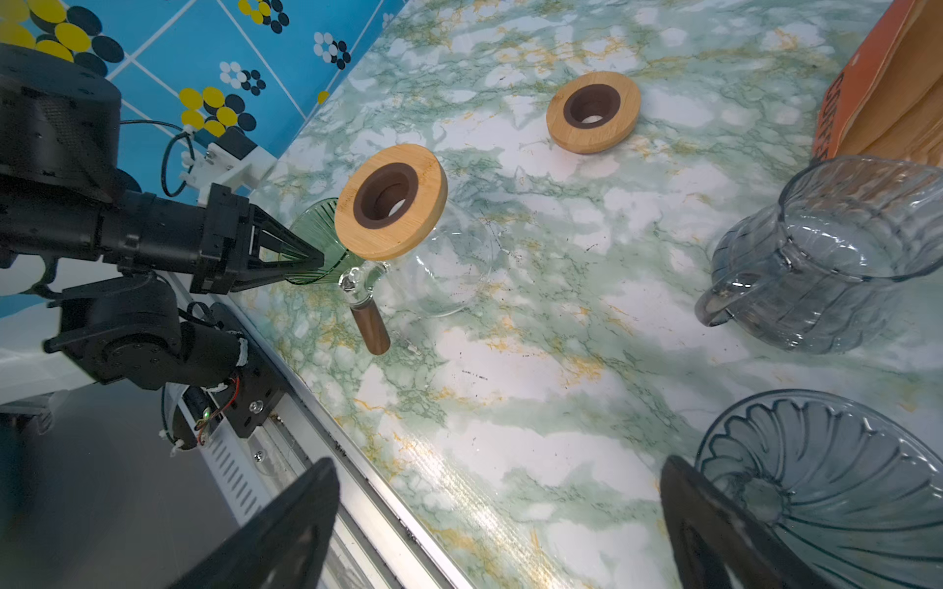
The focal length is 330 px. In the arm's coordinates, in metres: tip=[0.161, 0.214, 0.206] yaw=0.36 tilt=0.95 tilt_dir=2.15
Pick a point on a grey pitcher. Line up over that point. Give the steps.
Grey pitcher: pixel (813, 264)
Going straight down, the gripper lands at: (567, 463)
Gap right in the picture ≈ 0.154 m
Gap up in the picture ≈ 0.093 m
Picture right, in the arm's axes = (cos(yaw), sin(yaw)) = (cos(0.36), sin(0.36)) = (0.936, 0.352)
Picture up, in the arm's axes = (-sin(yaw), cos(yaw)) = (-0.352, 0.936)
Move = gap right · picture right + gap up · picture up = 0.154 · (0.936, 0.352) + 0.093 · (-0.352, 0.936) = (0.111, 0.141) m
Goal = tip + move = (0.161, 0.214) + (0.111, 0.141) = (0.272, 0.355) m
Length of the move = √(0.111² + 0.141²) = 0.179 m
Lined up before moving (within 0.02 m)? 0.179 ≥ 0.02, so no
